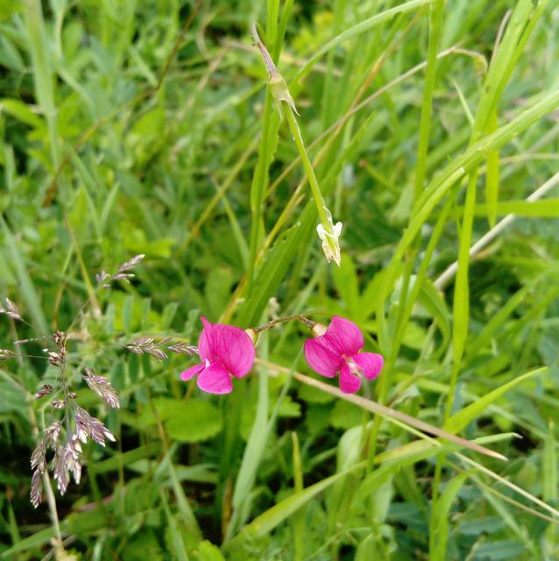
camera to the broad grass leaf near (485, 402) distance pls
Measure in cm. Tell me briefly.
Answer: 19.3 cm, roughly.
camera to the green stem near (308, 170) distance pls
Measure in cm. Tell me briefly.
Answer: 16.7 cm, roughly.
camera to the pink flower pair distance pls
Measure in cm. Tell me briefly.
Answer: 18.9 cm, roughly.
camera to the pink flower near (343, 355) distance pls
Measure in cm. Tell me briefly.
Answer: 18.9 cm, roughly.
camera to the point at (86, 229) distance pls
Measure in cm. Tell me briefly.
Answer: 27.5 cm, roughly.
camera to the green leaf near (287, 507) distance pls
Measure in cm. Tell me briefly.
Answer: 21.1 cm, roughly.
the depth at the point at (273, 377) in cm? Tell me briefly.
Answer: 24.5 cm, roughly.
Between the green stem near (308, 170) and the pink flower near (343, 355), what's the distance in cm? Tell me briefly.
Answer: About 4.1 cm, straight-line.
